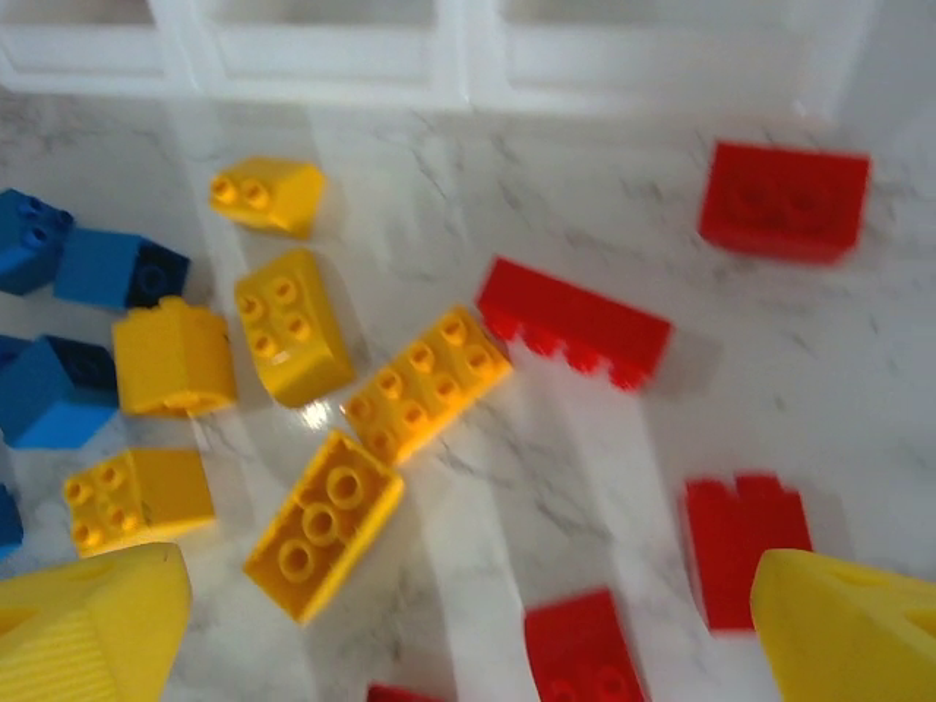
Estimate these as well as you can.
Name the side of the red lego at (557, 315) where the yellow brick at (340, 505) isn't, left or right. Answer: right
If a waterline drawn on the image rose steadily from its bottom edge, which of the yellow brick at (340, 505) or the red lego at (557, 315) would it reach first? Answer: the yellow brick
When listing objects in order starting from the image's right edge, does the blue brick at (60, 383) come after or before the gripper? Answer: after
Seen from the reverse side of a transparent slide of this photo, which side of the blue brick at (60, 383) is the yellow brick at (340, 505) on: right or left? Answer: left
